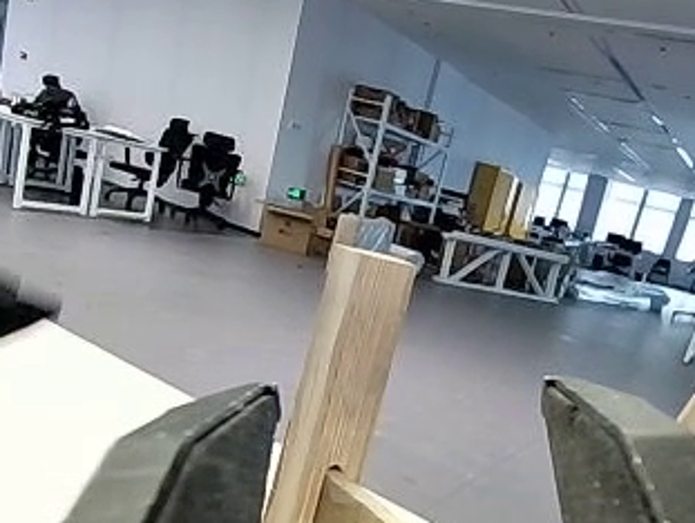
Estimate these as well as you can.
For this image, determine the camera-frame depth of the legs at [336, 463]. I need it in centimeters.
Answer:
27 cm
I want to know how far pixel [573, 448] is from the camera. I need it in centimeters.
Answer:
8 cm
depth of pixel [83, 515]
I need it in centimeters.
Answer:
6 cm
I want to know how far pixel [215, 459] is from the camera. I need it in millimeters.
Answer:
77 mm
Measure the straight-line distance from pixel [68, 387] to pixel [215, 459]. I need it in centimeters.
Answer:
65 cm
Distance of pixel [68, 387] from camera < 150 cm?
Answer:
yep
